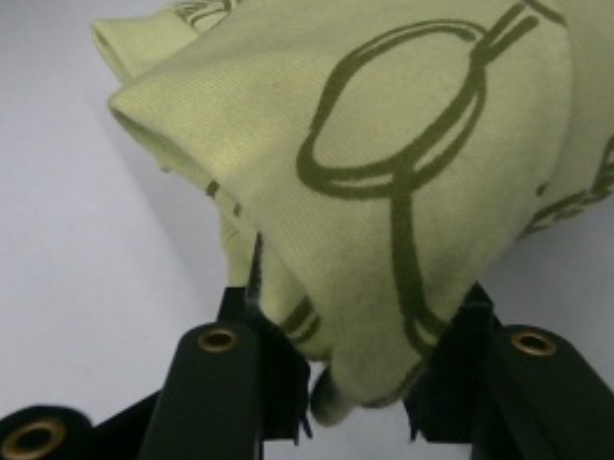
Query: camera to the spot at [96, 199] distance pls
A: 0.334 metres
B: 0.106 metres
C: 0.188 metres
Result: C: 0.188 metres
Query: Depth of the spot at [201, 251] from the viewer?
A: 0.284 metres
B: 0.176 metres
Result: B: 0.176 metres
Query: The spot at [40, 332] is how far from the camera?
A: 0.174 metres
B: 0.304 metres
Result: A: 0.174 metres
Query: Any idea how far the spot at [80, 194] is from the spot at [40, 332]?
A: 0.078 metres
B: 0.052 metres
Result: B: 0.052 metres
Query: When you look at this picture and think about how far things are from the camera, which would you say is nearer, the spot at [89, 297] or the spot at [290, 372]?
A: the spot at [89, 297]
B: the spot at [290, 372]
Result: B: the spot at [290, 372]
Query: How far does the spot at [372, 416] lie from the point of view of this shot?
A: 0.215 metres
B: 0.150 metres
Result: B: 0.150 metres
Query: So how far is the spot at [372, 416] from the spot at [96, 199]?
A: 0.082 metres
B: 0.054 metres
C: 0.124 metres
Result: C: 0.124 metres
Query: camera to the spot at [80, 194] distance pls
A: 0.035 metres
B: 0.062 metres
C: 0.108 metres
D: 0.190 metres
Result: D: 0.190 metres
